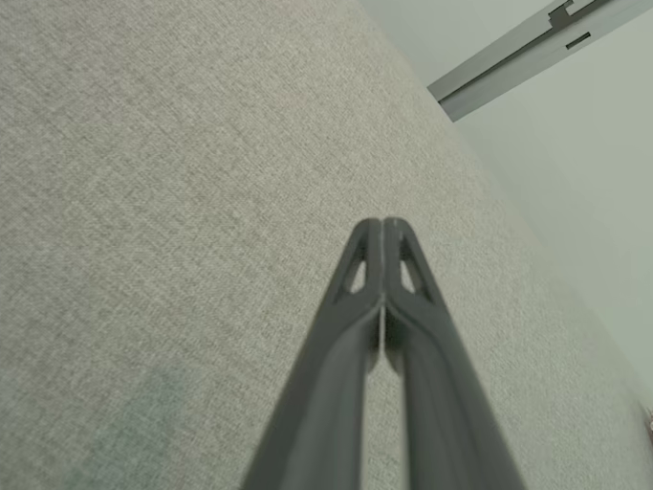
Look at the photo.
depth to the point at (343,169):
25 cm.
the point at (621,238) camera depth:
81 cm.
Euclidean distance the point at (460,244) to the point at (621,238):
67 cm.
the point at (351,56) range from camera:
31 cm.
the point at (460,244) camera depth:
31 cm.
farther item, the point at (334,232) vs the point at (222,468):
The point at (334,232).
